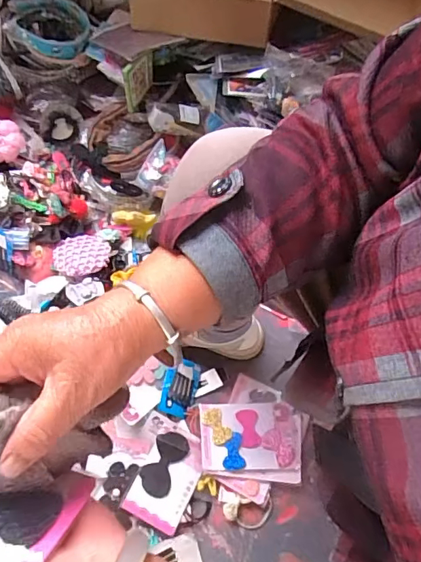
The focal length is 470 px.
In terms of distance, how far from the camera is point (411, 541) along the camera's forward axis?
0.791 feet

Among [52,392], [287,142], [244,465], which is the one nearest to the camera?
[52,392]

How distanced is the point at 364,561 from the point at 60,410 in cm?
27.0

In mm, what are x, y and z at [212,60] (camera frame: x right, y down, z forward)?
(3, -437, 917)

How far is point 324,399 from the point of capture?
0.385 m

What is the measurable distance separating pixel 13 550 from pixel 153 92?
0.876 metres

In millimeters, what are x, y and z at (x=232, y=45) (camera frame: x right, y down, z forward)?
(42, -468, 924)

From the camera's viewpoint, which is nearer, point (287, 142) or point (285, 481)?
point (287, 142)

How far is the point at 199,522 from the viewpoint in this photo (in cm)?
70.7

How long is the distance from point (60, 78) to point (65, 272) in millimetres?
458

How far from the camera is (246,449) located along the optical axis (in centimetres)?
73.0

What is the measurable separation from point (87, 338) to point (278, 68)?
2.391 feet

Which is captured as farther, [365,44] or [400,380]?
[365,44]

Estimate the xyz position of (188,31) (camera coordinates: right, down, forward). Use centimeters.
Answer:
(-4.5, -48.8, 90.1)

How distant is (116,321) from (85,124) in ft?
2.644

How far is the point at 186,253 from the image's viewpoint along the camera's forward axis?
0.928ft

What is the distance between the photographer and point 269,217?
0.297m

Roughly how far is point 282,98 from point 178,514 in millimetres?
693

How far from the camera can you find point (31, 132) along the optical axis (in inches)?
38.61

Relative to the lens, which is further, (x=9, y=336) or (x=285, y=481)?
(x=285, y=481)

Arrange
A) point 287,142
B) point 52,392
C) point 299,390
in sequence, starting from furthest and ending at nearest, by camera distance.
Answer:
1. point 299,390
2. point 287,142
3. point 52,392

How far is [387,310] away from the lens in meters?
0.249

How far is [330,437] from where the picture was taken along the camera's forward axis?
36.9cm
